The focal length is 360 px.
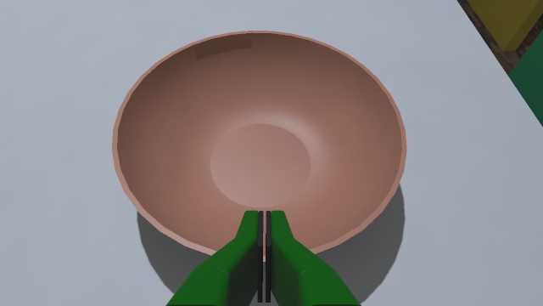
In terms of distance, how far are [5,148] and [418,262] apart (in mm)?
311

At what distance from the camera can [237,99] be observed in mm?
298

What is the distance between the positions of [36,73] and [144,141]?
159 mm

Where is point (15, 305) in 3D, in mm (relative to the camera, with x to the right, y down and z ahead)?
(-150, 89, 213)

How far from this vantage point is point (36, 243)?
234 mm

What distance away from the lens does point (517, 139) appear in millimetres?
299

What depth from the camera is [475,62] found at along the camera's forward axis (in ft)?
1.160

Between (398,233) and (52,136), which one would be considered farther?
(52,136)

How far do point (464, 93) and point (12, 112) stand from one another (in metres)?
0.389

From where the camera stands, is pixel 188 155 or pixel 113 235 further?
pixel 188 155

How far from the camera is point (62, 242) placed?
0.772 feet

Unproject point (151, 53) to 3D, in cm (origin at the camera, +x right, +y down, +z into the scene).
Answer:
(-11.4, -9.4, 34.4)

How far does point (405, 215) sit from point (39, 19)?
1.291ft

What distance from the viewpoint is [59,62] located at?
0.333m

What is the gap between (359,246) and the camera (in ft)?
0.790

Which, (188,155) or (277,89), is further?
(277,89)

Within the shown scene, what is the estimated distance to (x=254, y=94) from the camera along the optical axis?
0.300m

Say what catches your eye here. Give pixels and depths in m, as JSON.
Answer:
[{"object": "bowl", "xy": [259, 140], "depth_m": 0.284}]
